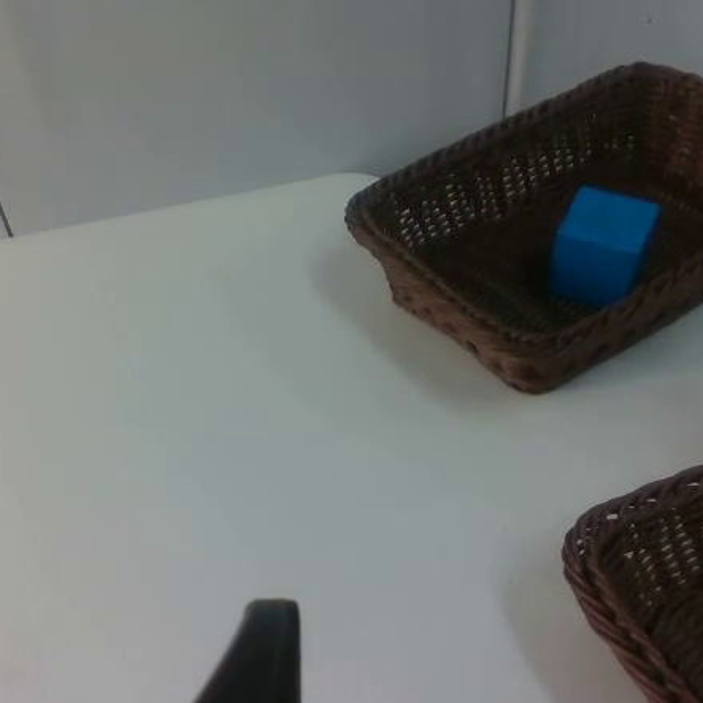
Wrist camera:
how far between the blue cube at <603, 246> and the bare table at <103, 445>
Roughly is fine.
324 mm
